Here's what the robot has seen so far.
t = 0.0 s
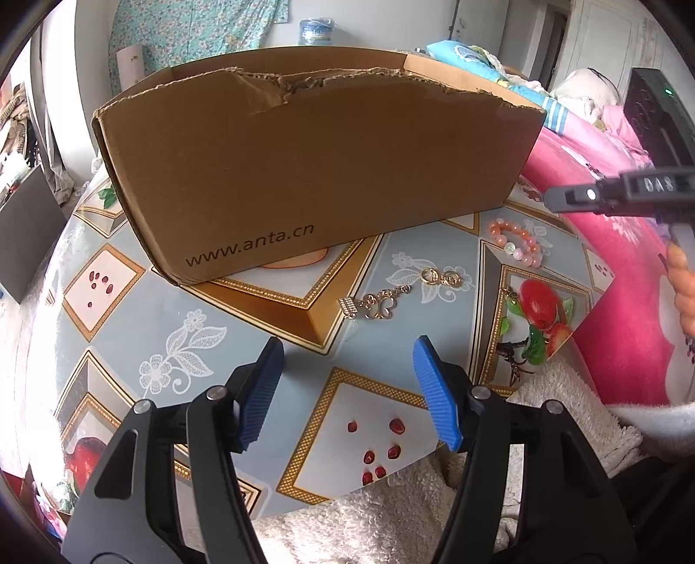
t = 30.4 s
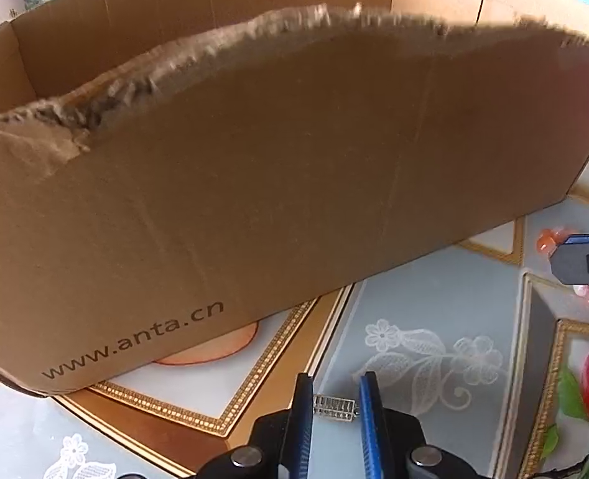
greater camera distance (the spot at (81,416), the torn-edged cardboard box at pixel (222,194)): spot at (81,416)
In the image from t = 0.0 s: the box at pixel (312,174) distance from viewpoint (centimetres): 12.0
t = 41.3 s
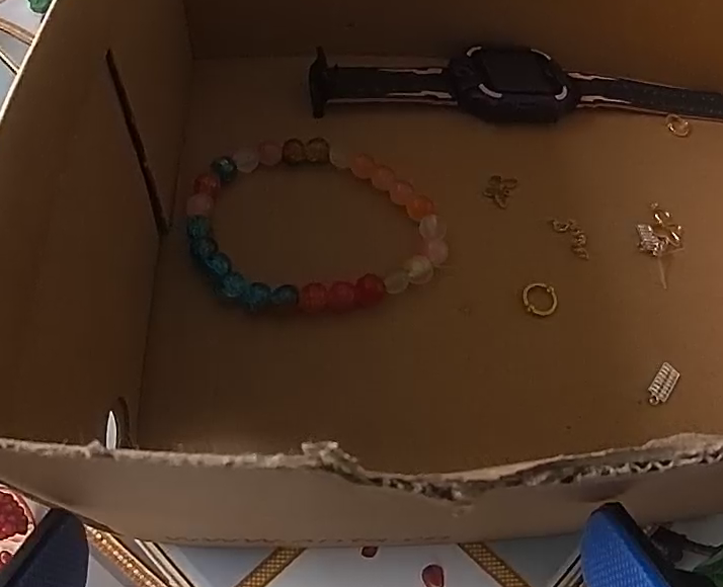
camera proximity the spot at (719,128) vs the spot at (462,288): spot at (462,288)
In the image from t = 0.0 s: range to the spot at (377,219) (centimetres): 16.8
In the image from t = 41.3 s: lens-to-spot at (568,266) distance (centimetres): 22.0
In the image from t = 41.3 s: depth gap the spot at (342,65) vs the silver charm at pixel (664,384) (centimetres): 6.1
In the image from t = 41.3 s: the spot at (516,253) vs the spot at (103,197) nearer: spot at (103,197)
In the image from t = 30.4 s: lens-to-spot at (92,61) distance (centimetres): 22.2
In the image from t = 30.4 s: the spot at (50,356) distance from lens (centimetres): 10.6
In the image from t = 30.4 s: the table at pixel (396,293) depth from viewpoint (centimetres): 15.1
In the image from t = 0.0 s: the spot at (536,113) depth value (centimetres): 14.1
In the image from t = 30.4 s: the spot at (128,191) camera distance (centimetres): 7.9
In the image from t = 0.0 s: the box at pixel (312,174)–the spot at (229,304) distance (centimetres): 8.3
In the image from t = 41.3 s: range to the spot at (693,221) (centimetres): 23.8
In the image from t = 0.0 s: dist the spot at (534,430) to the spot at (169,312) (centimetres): 17.7
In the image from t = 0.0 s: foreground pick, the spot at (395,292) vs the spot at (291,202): spot at (291,202)
